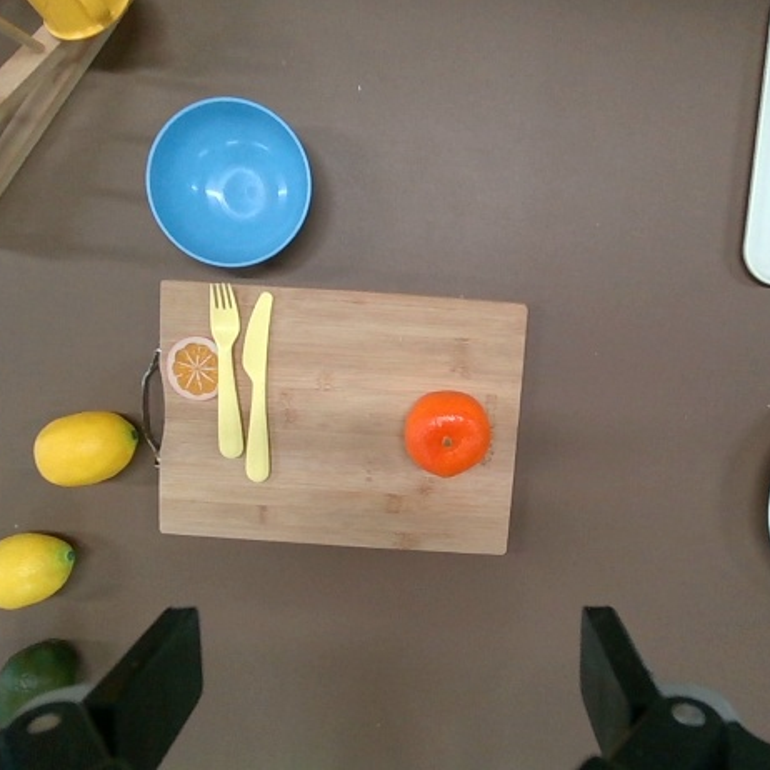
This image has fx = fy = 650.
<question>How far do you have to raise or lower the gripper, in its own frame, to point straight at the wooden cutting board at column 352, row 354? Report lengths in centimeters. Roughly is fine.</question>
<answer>up 5</answer>
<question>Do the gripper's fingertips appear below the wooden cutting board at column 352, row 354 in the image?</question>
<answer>yes</answer>
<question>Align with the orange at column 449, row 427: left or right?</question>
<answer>right</answer>
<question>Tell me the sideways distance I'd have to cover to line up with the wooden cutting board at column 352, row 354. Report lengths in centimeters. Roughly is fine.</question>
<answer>left 6</answer>
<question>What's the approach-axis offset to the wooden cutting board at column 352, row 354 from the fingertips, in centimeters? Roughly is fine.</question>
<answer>42</answer>
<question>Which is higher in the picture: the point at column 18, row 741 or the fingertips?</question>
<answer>the fingertips</answer>
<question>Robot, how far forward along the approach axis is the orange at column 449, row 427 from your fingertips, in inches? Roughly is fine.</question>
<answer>15</answer>
